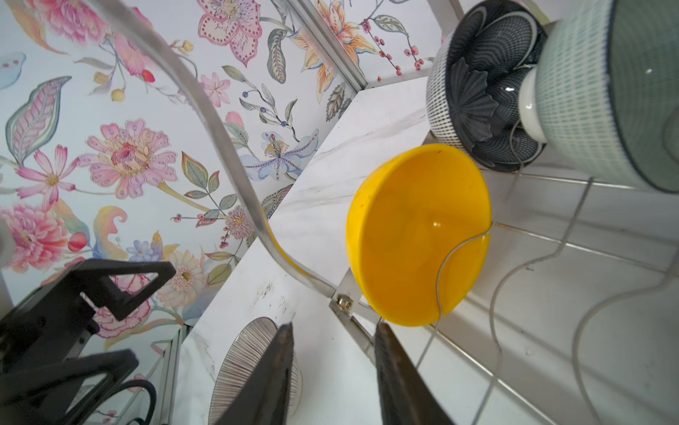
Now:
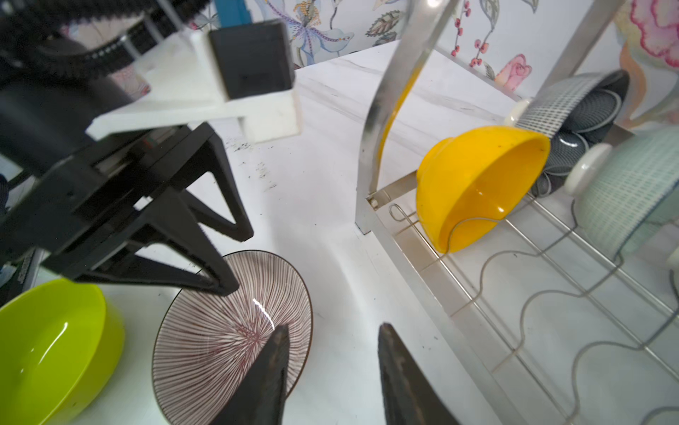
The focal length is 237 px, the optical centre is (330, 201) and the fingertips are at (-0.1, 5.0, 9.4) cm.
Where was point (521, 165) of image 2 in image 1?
[435, 175]
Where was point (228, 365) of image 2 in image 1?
out of view
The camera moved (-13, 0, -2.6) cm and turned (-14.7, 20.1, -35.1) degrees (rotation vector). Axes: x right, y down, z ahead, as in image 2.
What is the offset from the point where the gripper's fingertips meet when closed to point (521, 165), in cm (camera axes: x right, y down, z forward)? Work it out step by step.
In image 1: (435, 175)
Lens distortion: small
Without the rotation = (435, 175) rotated by (14.7, -20.1, 35.1) degrees = (365, 158)
Shift in x = 365 - 521 = -156 px
Pixels from centre = 365 - 330 = 35 px
Depth = (focal length * move right - pixels from centre * move ahead) / shift = (237 * (-13) - 35 * (-2.6)) / (-156) = (-3081 - (-91)) / (-156) = -2990 / (-156) = 19.2 cm
Right of the camera ~ 15.5 cm
Down from the camera ~ -2.7 cm
Offset = (right, down, depth) - fingertips = (15.5, -2.7, 19.2) - (-0.1, 5.0, 9.4) = (15.6, -7.7, 9.8) cm
If I closed now, would that point be between the fingertips? no
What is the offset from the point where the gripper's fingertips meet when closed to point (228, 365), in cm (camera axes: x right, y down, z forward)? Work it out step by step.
In image 1: out of view, so can't triangulate
Depth by eye ~ 19.8 cm
Right of the camera ~ -8.6 cm
Down from the camera ~ 12.8 cm
Offset = (right, down, depth) - fingertips = (-8.6, 12.8, 19.8) - (-0.1, 5.0, 9.4) = (-8.5, 7.8, 10.4) cm
If I closed now, would that point be between the fingertips? no
